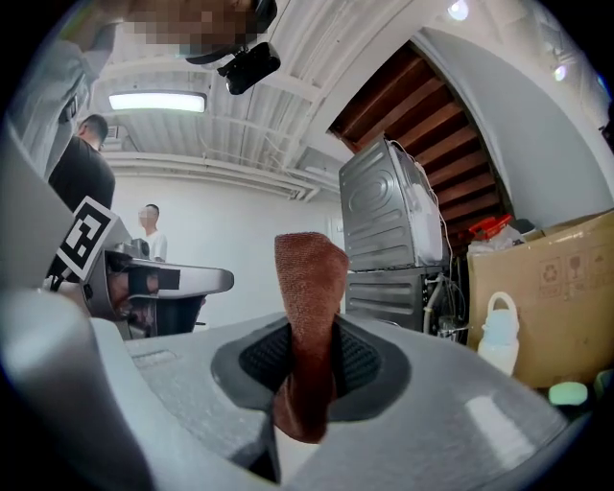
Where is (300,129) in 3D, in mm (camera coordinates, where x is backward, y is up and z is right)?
(-1360, 1214, -108)

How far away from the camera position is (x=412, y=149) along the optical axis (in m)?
1.20

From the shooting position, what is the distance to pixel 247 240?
2.05m

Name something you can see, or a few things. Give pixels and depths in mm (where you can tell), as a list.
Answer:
- cloth (309,277): 90 mm
- pale dispenser (497,331)

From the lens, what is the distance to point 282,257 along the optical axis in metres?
0.10

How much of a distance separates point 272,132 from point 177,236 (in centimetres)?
184.1

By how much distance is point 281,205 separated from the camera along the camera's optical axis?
95.94 inches

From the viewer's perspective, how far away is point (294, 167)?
1.98 metres

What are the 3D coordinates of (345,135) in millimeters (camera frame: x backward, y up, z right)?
(-1452, 1228, 411)

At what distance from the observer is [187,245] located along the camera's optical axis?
1635mm

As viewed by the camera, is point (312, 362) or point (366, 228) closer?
point (312, 362)

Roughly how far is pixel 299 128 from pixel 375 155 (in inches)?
40.44

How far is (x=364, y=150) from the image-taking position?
88.2 centimetres

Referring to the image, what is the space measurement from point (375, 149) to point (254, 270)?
6.634 feet

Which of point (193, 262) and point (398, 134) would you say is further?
point (193, 262)

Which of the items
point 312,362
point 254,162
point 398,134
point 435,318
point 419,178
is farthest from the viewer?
point 254,162

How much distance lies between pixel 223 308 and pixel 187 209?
1.49 metres

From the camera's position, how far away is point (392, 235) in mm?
679
